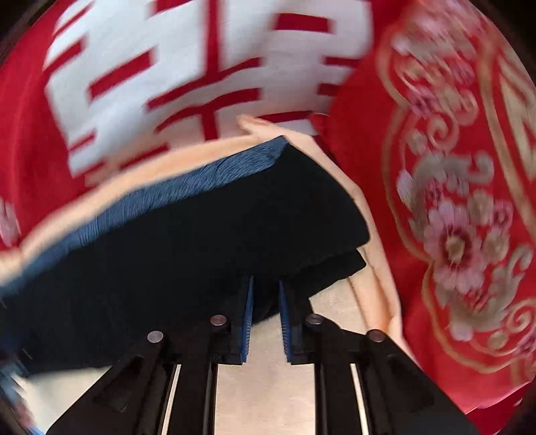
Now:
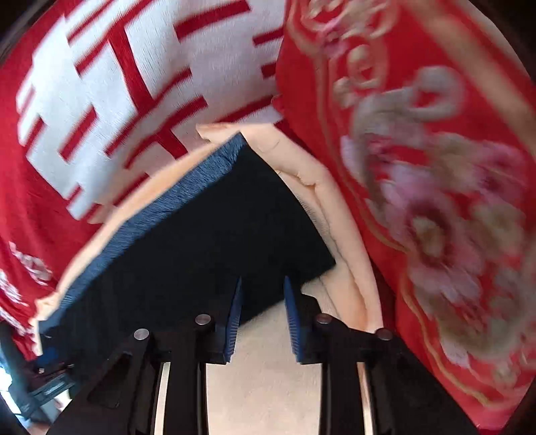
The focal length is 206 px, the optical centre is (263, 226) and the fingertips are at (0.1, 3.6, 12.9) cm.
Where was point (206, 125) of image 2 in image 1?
[249, 116]
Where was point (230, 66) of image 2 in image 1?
[296, 72]
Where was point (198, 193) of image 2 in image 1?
[233, 180]
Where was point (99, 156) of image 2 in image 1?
[130, 108]
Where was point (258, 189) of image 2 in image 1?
[296, 188]
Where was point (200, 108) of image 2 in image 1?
[253, 99]
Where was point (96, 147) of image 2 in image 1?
[134, 97]
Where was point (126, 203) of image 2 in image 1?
[133, 171]
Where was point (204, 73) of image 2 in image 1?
[273, 68]
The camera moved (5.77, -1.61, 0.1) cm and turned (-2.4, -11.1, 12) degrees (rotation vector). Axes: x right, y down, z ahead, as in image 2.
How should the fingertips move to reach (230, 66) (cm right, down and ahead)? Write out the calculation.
Same point in image 1: (296, 72)
Lens distortion: too large to triangulate
Depth by eye ≈ 14.3 cm
Right of the camera ≈ -2.9 cm
Down from the camera ≈ -14.5 cm
Offset = (right, down, depth) - fingertips = (-2.9, -14.5, 14.3) - (0.1, 3.6, 12.9) = (-3.0, -18.1, 1.4) cm
Between the fingers? no
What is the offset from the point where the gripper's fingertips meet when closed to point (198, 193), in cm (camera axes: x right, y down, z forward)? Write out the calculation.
Same point in image 1: (233, 180)
Lens distortion: small
Without the rotation = (233, 180) rotated by (2.4, 11.1, -12) degrees = (263, 175)
Disparity in x = 263 - 198 = 65 px
Pixels from centre = 263 - 263 = 0 px
Depth = (focal length * move right - pixels from centre * move ahead) / disparity = (206 * 5.77 - 0 * 0.1) / 65 = (1188.62 - 0) / 65 = 1188.62 / 65 = 18.3 cm
Right of the camera ≈ -6.0 cm
Down from the camera ≈ -3.1 cm
Offset = (right, down, depth) - fingertips = (-6.0, -3.1, 18.3) - (0.1, 3.6, 12.9) = (-6.1, -6.7, 5.4) cm
Between the fingers? no
